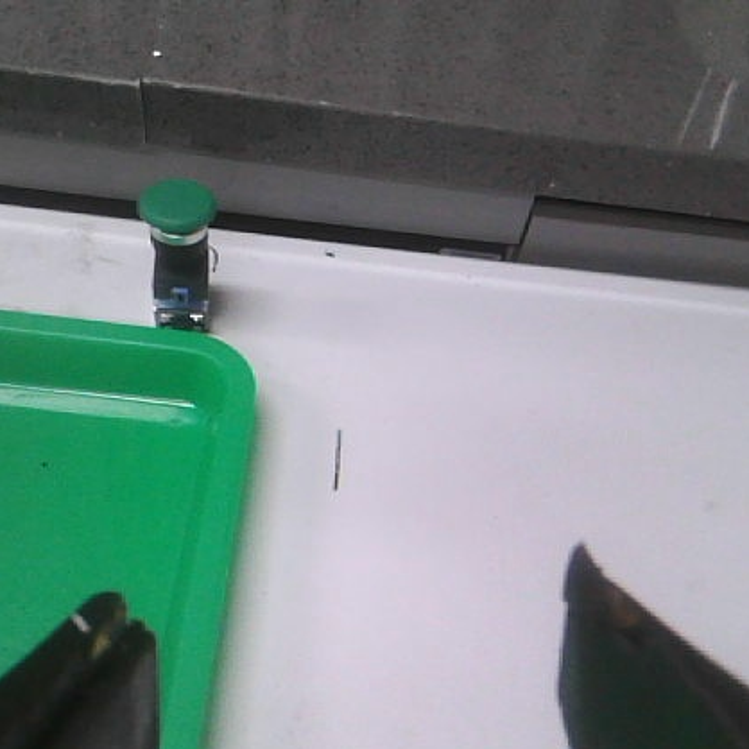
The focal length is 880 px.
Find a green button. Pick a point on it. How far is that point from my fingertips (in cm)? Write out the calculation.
Where the fingertips would meet: pixel (357, 651), depth ≈ 11.7 cm
Green button: pixel (180, 206), depth ≈ 43.7 cm
Forward = object depth - fingertip depth = 43.7 - 11.7 = 32.0 cm
Right of the fingertips ≈ -8.0 cm
Down from the fingertips ≈ -13.2 cm
Total distance = √(forward² + right² + down²) = √(32.0² + (-8.0)² + (-13.2)²) = 35.5 cm
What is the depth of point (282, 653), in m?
0.371
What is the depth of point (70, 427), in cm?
43.3
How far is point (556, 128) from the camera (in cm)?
48.5
